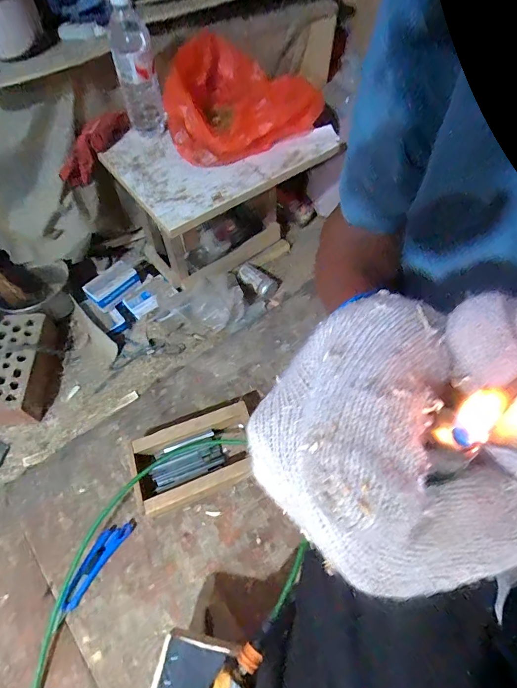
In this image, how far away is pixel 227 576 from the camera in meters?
0.67

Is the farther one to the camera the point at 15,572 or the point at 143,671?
the point at 15,572

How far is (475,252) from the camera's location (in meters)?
0.24

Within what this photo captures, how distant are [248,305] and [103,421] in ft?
1.36

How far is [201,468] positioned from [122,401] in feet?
0.80

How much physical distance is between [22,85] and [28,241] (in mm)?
296

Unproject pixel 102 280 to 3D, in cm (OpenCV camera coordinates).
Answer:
(-35.8, -14.6, 88.5)

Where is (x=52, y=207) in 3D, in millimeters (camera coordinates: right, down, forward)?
(-405, -270, 760)

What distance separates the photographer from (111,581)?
66.2 centimetres

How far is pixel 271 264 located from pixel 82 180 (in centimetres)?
50.3

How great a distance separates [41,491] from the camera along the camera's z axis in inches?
29.27

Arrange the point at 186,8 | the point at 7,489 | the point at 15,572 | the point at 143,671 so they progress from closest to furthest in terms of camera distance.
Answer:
1. the point at 143,671
2. the point at 15,572
3. the point at 7,489
4. the point at 186,8

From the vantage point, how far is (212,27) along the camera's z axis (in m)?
0.79

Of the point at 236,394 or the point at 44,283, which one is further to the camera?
the point at 44,283

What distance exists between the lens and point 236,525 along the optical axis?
0.71 m

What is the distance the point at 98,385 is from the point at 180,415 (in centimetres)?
21.4

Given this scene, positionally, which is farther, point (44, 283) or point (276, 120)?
point (44, 283)

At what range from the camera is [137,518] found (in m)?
0.71

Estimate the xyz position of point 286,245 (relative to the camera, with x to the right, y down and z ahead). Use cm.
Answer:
(7.7, -27.5, 107.1)

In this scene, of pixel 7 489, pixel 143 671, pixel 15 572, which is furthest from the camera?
pixel 7 489

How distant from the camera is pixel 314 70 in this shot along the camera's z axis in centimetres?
91.6

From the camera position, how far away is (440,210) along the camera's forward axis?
0.24m

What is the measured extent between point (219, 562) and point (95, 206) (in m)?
0.76
